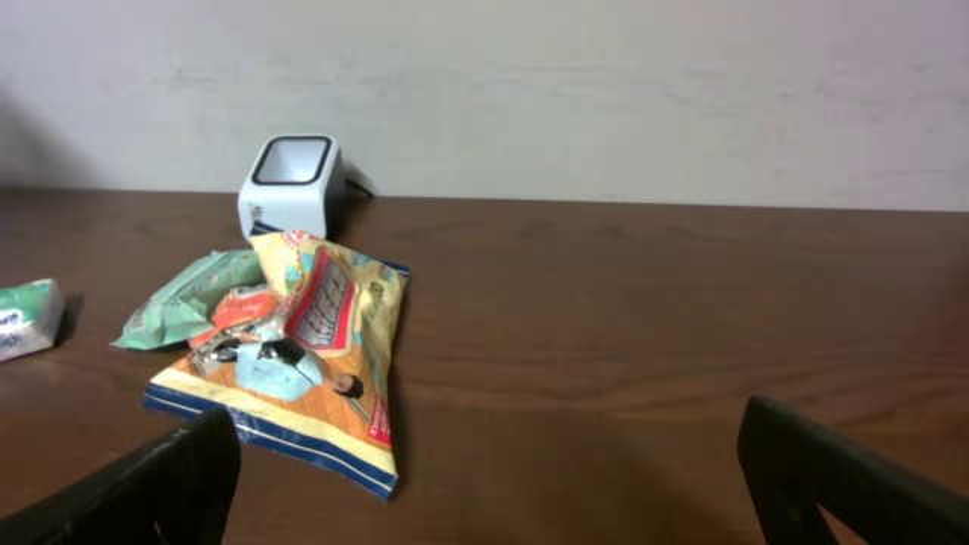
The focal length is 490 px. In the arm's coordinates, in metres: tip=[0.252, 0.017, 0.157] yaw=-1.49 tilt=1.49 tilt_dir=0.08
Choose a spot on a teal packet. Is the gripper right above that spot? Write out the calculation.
Teal packet: at (170, 318)
Going straight down, the gripper lands: below the picture
Gap right in the picture: about -0.224 m
Gap up in the picture: about 0.220 m
Picture right, in the arm's axes = (cos(yaw), sin(yaw)) = (cos(-1.49), sin(-1.49)) = (0.081, -0.997)
Picture up, in the arm's axes = (-sin(yaw), cos(yaw)) = (0.997, 0.081)
Move = gap right * picture right + gap up * picture up = -0.224 * (0.081, -0.997) + 0.220 * (0.997, 0.081) = (0.201, 0.241) m
New position = tip + move = (0.252, 0.017) + (0.201, 0.241) = (0.453, 0.258) m
Length of the move = sqrt(0.201^2 + 0.241^2) = 0.314 m
Lined up (within 0.02 m)? 0.314 >= 0.02, so no
